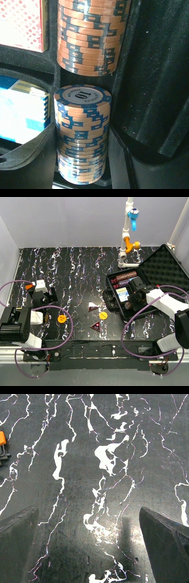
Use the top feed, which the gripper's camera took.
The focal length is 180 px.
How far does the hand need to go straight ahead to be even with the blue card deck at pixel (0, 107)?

20 mm.

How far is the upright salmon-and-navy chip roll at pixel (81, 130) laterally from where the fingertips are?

Left 1 mm.

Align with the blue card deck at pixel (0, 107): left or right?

Left.

